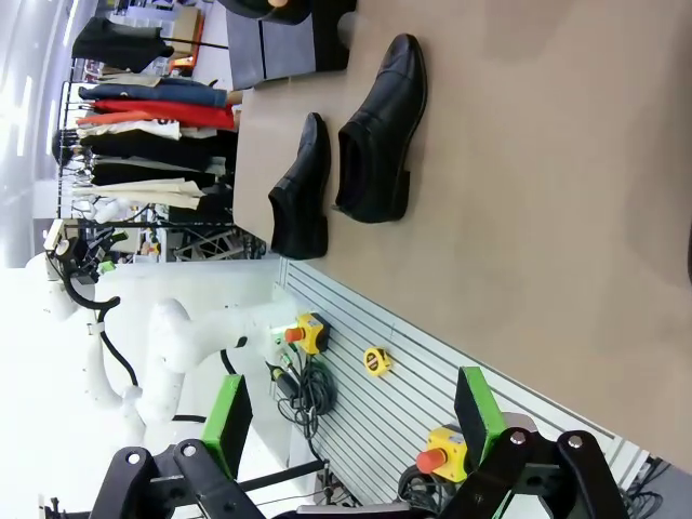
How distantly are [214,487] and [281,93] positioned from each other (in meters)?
0.90

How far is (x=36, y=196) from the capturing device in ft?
10.34

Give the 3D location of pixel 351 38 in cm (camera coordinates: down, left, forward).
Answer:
(-40.5, -1.1, 61.7)

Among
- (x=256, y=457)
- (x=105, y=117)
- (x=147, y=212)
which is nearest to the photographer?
(x=256, y=457)

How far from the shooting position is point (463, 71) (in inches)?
17.33

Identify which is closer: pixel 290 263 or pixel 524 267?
pixel 524 267

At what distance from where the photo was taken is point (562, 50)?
327 millimetres

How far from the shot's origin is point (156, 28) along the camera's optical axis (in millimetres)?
1614

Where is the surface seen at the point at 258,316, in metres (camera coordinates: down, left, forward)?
(0.135, 0.235, 1.037)

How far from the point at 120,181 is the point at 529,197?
6.375ft

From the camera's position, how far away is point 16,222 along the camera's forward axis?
116.88 inches

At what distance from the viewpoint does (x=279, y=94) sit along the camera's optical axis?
85.1cm

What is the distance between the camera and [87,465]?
3.834ft

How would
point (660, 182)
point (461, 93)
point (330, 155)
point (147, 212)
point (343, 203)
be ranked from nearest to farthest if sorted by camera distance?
point (660, 182) → point (461, 93) → point (343, 203) → point (330, 155) → point (147, 212)

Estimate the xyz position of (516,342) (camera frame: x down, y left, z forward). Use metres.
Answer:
(0.086, -0.192, 0.410)

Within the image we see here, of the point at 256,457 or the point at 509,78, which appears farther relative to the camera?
the point at 256,457

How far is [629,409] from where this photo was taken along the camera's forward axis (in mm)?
294

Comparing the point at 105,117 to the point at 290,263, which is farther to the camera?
the point at 105,117

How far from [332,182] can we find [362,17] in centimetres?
30.6

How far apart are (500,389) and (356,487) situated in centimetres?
57.3

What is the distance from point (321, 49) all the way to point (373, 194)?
0.31 meters

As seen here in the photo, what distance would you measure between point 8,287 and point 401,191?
5.020ft

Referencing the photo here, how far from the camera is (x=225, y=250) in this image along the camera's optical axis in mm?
3776
